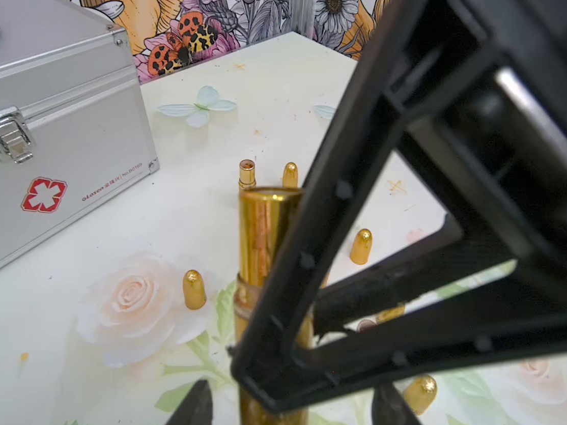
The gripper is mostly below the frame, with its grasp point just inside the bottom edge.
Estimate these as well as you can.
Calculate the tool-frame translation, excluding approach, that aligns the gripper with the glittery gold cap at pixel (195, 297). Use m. Left: 0.090 m, down: 0.122 m.
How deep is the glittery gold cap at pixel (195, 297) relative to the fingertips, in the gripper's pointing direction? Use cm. Approximately 18.0 cm.
